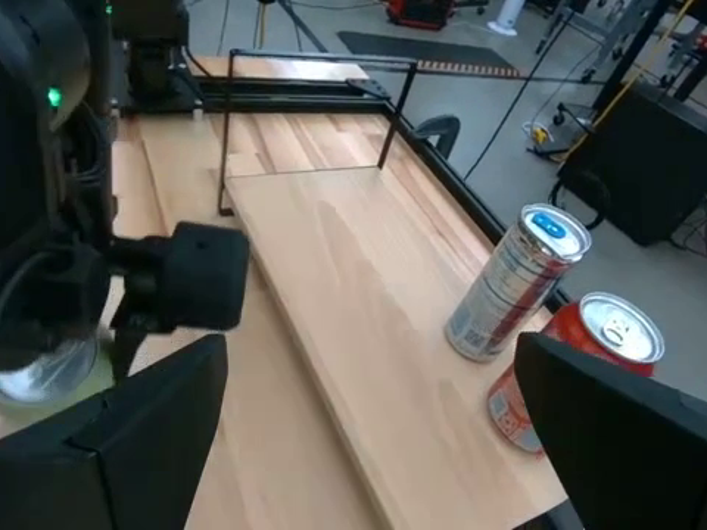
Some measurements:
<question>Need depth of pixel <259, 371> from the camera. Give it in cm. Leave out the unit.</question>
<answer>40</answer>
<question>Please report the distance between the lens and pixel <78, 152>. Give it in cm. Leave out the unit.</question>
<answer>19</answer>
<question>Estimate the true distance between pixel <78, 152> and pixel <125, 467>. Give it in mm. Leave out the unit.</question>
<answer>169</answer>
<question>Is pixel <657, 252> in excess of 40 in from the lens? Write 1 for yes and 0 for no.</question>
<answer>1</answer>
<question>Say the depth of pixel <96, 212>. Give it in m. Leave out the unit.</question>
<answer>0.21</answer>
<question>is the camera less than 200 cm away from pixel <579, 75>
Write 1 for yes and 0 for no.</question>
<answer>0</answer>
